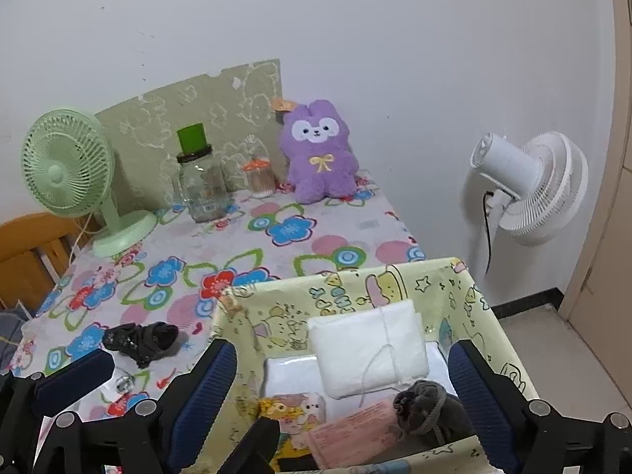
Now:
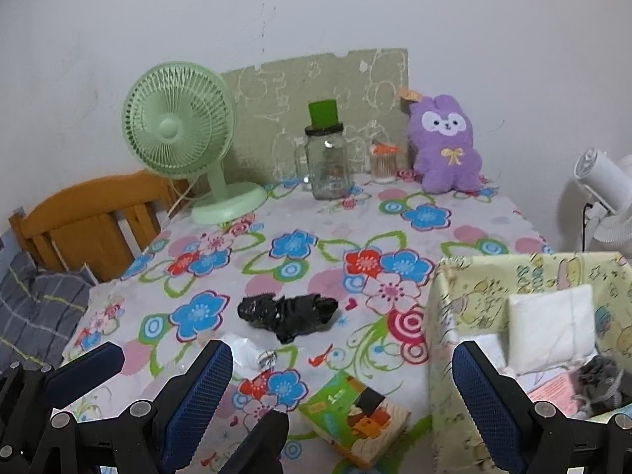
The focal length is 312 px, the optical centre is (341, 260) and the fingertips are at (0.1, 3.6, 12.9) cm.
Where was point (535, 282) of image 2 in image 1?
[340, 302]
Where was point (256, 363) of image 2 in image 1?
[115, 387]
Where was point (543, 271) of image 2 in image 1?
[346, 290]
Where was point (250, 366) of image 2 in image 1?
[112, 390]
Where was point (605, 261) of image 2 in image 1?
[434, 269]
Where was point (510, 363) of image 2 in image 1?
[325, 387]
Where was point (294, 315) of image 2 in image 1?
[142, 343]
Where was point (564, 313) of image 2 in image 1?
[375, 334]
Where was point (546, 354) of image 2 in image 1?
[359, 378]
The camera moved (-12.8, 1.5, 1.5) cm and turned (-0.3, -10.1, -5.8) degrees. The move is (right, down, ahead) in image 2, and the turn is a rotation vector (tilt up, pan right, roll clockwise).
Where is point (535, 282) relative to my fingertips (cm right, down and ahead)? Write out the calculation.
Match in image 1: (340, 302)
Lens distortion: too large to triangulate
Estimated depth ~ 23.1 cm
Right of the camera ~ 16.7 cm
Down from the camera ~ 1.9 cm
Offset = (right, down, depth) - fingertips = (16.7, 1.9, 23.1) - (0.1, 3.6, 12.9) = (16.6, -1.7, 10.2) cm
Would the fingertips close on that exact spot? no
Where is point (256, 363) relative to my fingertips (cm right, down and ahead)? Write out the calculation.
Match in image 1: (115, 387)
Lens distortion: too large to triangulate
Estimated depth ~ 27.3 cm
Right of the camera ~ -7.9 cm
Down from the camera ~ 9.6 cm
Offset = (right, down, depth) - fingertips = (-7.9, 9.6, 27.3) - (0.1, 3.6, 12.9) = (-8.0, 6.0, 14.4) cm
Would the fingertips close on that exact spot? no
